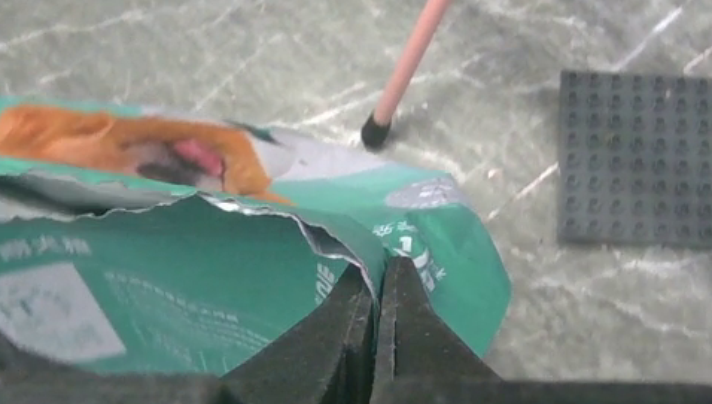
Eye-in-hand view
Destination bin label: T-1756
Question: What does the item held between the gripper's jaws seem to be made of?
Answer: It seems to be made of thin, flexible plastic or foil packaging.

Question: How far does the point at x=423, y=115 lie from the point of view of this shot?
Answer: ~51 centimetres.

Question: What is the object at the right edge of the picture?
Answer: It is a dark grey square plate covered in rows of small round studs.

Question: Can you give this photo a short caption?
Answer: Gripper holding a torn-open green bag

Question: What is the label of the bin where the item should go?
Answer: T-1756

